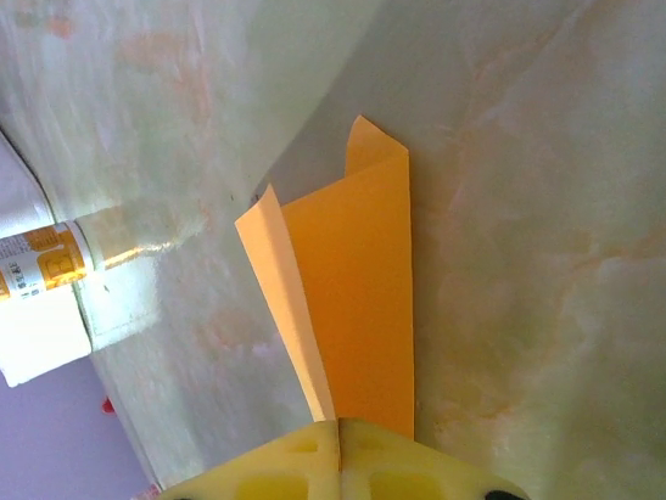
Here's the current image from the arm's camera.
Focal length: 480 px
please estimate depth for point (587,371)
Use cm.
8.6 cm
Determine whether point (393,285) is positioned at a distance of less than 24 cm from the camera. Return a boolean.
true
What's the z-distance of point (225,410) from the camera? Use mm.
255 mm
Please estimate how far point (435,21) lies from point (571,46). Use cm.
2.5 cm
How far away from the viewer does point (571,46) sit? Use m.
0.070 m
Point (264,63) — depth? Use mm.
126 mm
